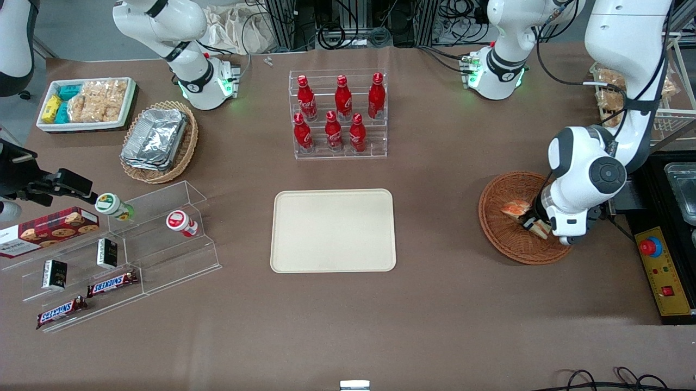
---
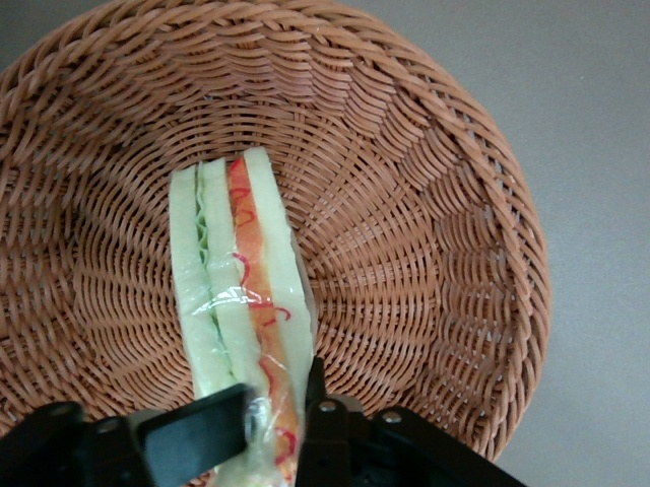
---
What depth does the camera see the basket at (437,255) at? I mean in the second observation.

21.5 cm

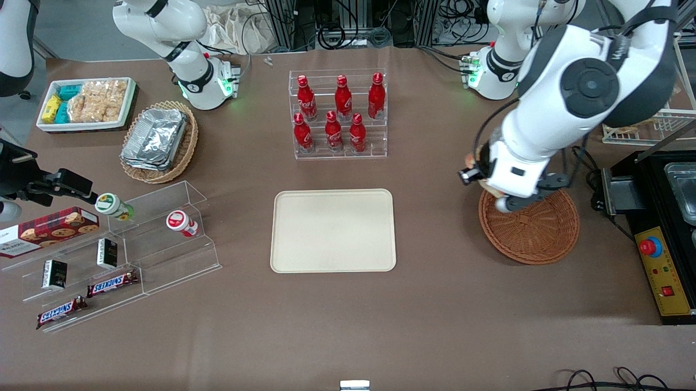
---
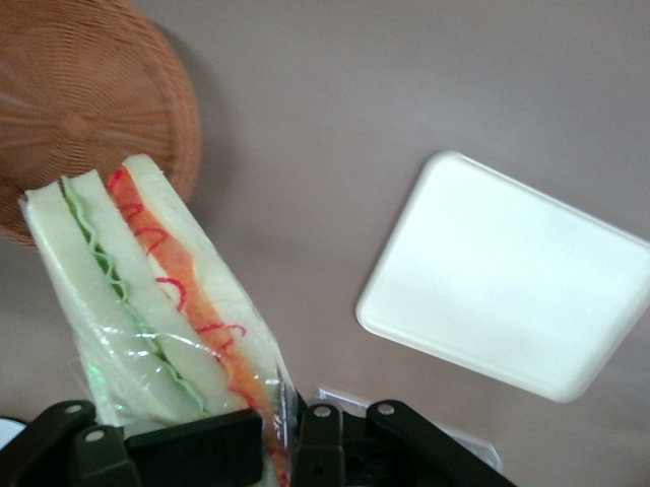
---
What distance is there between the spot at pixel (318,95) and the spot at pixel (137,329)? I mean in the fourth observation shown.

40.2 cm

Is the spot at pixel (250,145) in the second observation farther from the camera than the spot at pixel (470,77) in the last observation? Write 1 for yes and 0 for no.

0

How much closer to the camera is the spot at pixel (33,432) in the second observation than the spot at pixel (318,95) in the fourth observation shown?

36.8 cm

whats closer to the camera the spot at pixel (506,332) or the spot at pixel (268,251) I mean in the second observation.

the spot at pixel (268,251)

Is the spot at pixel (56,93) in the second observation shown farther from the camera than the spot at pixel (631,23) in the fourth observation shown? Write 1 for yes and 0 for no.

0

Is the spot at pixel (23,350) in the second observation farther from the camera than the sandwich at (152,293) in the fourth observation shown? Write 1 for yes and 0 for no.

1

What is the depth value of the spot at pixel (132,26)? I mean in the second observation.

16.0 cm

